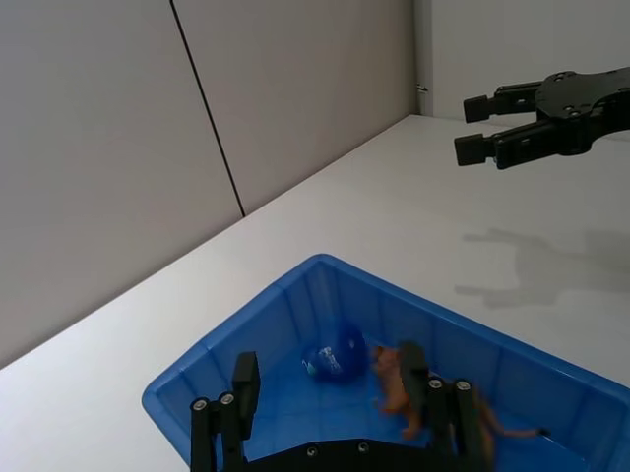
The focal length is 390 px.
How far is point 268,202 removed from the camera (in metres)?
0.588

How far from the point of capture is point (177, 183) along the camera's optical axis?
1.557 ft

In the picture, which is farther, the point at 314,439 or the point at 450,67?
the point at 450,67

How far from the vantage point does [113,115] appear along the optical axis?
402 mm

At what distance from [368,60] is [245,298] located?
0.454 metres

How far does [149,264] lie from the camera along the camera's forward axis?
1.572 ft

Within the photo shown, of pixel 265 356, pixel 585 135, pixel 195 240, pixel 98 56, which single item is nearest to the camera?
pixel 585 135

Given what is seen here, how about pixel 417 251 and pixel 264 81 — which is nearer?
pixel 417 251

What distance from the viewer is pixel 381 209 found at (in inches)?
20.09

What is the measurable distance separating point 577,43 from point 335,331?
1.749 ft

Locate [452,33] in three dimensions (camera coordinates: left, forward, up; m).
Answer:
(-0.223, 0.634, 0.324)

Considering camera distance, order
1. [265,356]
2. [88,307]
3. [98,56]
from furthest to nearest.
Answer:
[88,307], [98,56], [265,356]

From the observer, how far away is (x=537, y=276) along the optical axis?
36.8 centimetres

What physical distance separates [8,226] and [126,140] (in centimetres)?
13.9

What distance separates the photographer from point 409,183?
0.555 meters

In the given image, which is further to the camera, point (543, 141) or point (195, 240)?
point (195, 240)

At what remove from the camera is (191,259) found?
0.487 metres

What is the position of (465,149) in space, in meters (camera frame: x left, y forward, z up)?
(-0.100, 0.260, 0.054)

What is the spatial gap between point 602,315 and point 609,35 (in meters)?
0.397

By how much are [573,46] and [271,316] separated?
1.824 ft

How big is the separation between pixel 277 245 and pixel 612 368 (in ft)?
1.130

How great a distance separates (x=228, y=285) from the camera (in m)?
0.436

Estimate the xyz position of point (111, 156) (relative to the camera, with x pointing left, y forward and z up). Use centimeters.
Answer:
(22.0, 41.3, 7.9)
